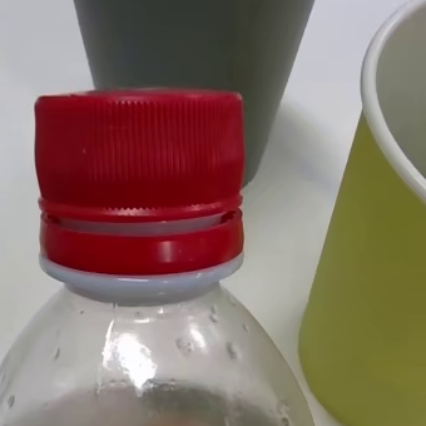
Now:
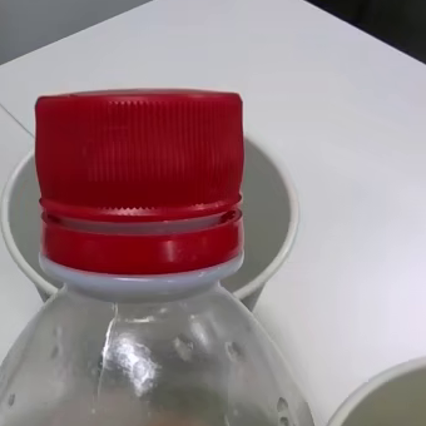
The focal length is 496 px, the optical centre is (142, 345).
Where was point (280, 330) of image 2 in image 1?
[324, 130]
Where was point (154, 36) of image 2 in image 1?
out of view
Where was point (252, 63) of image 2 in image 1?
out of view
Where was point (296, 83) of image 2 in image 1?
out of view
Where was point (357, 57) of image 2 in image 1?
out of view
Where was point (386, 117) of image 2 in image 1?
out of view
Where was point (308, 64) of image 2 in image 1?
out of view
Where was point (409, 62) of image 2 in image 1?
out of view
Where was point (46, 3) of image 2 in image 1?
out of view
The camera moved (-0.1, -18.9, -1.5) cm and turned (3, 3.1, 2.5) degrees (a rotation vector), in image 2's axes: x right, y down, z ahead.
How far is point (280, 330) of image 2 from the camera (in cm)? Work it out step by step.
In image 1: (324, 130)
Lens distortion: small
Corrected for the turn = (324, 130) rotated by (-3, -3.1, -2.5) degrees = (282, 157)
Parallax in y = 157 − 330 = -173 px
Pixels from centre = 157 − 345 = -188 px
Depth = (focal length × move down − pixels from centre × move ahead) / parallax = (496 × (-18.9) − (-188) × (-1.5)) / (-173) = (-9374.4 − 282) / (-173) = -9656.4 / (-173) = 55.8 cm
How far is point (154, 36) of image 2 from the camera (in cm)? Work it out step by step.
In image 1: out of view, so can't triangulate
Depth ≈ 85.4 cm
